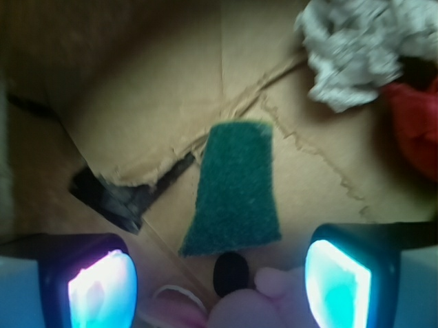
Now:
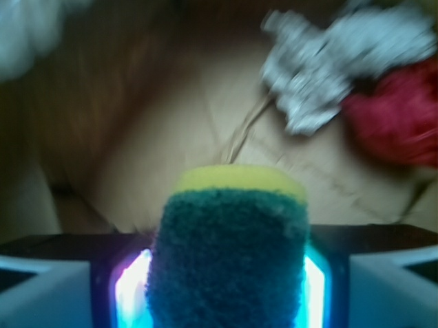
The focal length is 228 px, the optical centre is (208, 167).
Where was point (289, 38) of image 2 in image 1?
out of view
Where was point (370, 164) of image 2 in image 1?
[393, 172]
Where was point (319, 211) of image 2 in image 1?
[316, 207]
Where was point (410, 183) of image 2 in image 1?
[432, 207]
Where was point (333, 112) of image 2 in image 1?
[371, 94]
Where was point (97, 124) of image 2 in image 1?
[92, 46]
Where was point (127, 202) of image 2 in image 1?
[105, 143]
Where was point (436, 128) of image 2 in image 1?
out of view
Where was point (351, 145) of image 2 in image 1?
[378, 143]
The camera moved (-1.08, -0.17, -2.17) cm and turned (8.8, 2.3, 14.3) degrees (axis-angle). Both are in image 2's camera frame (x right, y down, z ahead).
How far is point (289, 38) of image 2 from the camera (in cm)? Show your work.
In image 1: out of view, so can't triangulate
Depth by eye ≈ 10.8 cm
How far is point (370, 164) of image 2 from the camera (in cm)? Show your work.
In image 1: (393, 172)
Lens distortion: too large to triangulate
Depth by eye ≈ 13.2 cm
